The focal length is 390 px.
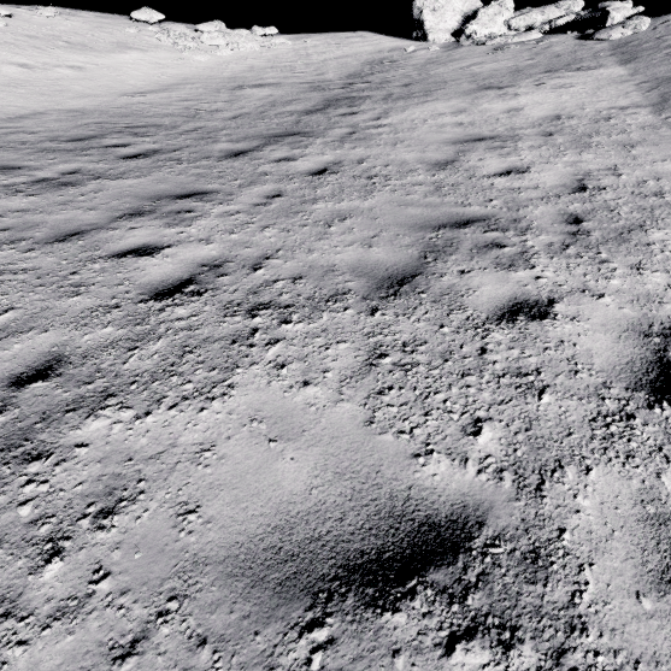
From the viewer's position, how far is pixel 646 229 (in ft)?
15.0

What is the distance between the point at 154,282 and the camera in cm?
389

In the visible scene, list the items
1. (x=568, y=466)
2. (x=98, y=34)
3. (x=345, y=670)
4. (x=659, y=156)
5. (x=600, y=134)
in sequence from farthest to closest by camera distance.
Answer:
(x=98, y=34) → (x=600, y=134) → (x=659, y=156) → (x=568, y=466) → (x=345, y=670)

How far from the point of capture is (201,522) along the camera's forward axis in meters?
2.00

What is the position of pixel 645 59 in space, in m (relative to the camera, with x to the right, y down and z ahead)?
(8.82, -7.87, 11.07)

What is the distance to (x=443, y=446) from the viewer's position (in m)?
2.34

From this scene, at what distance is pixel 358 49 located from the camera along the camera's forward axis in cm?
1825

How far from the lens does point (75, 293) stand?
3.72m

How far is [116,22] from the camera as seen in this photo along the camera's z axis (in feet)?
64.3

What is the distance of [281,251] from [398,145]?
16.3 feet

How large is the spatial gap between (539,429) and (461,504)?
0.76 m

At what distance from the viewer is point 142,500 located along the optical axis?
2.09 meters

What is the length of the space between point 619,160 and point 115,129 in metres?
11.1

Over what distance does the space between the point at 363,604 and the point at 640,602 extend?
1.22 meters

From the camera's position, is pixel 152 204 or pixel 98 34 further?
pixel 98 34

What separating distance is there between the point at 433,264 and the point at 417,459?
93.0 inches

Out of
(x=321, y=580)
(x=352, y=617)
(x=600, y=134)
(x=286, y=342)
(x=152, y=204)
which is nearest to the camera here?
(x=352, y=617)

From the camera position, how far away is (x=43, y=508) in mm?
2051

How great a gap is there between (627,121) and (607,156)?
99.1 inches

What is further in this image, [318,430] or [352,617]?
[318,430]

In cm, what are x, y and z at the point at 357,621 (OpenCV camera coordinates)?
(9, 123, 168)

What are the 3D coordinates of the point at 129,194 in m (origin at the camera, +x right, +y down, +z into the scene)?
(-3.25, -2.22, 6.00)

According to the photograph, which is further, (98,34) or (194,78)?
(98,34)
